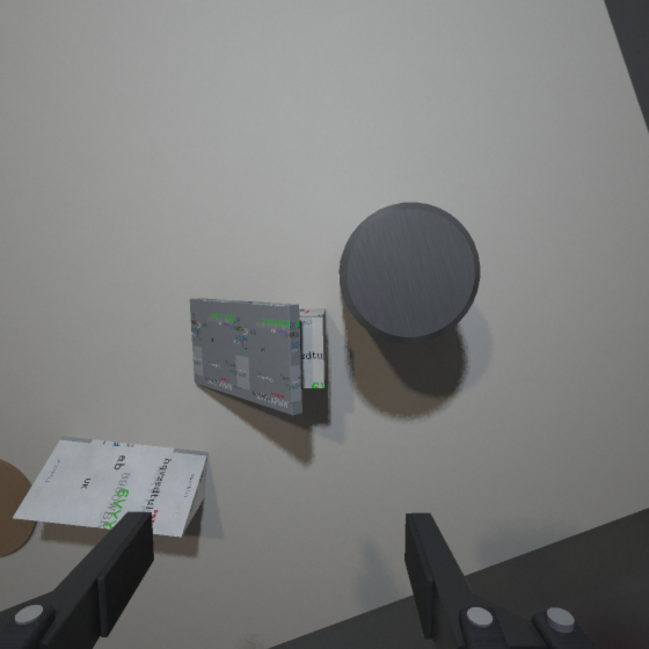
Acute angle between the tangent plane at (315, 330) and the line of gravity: 90°
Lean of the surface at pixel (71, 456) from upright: 34°
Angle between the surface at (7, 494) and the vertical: 90°
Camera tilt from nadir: 7°
